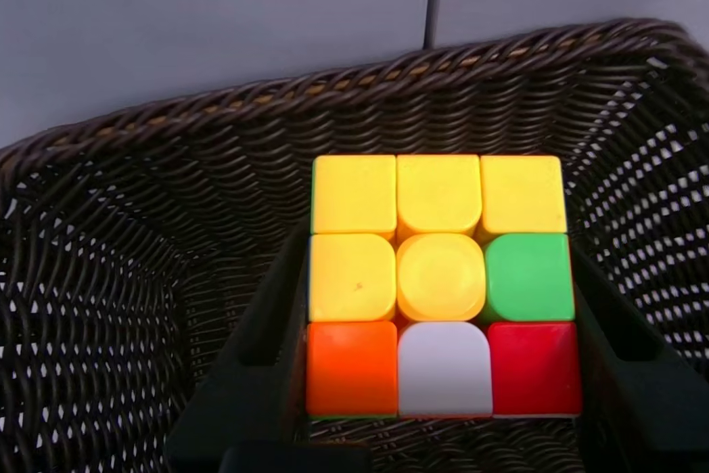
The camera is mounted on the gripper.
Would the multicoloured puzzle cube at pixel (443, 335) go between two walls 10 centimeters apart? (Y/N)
Y
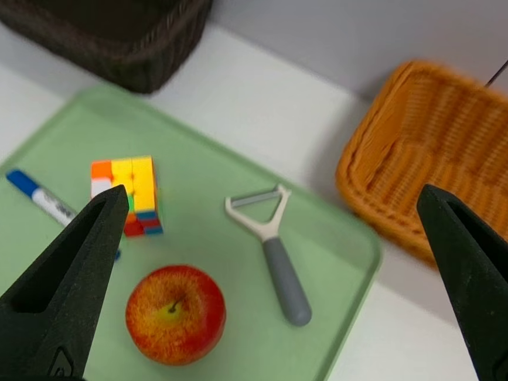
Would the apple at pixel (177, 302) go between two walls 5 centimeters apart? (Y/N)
N
